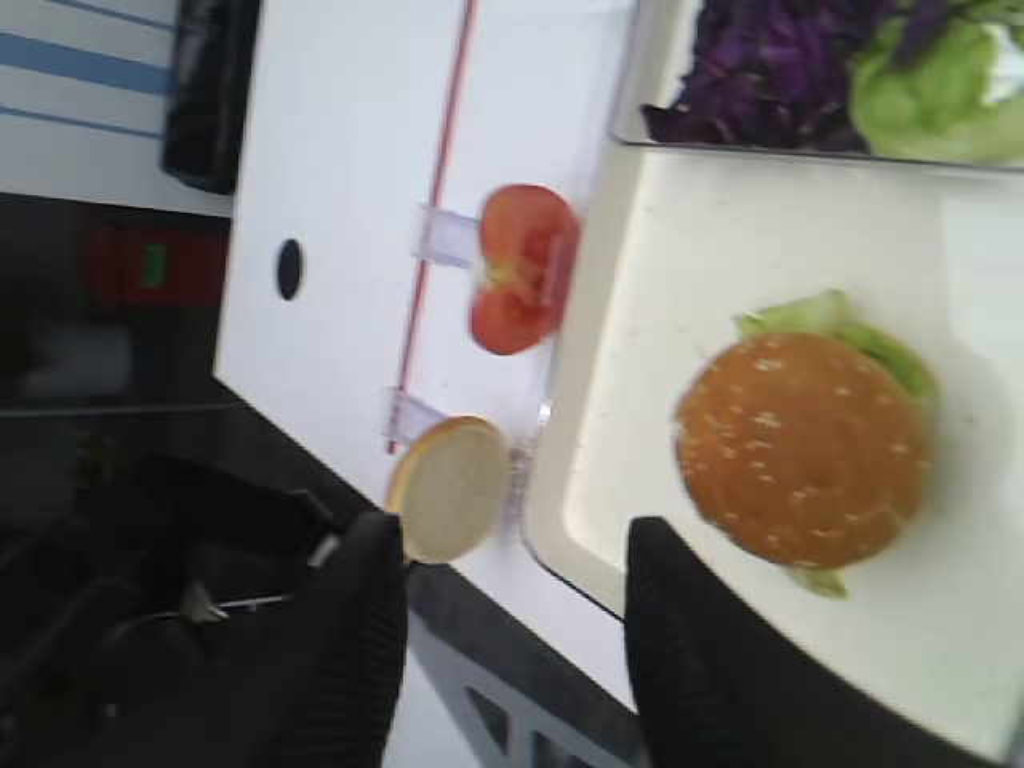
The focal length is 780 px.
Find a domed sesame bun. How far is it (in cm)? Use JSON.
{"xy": [802, 447], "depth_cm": 26.8}
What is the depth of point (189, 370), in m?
3.491
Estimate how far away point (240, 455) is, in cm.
264.0
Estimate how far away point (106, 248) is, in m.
1.698
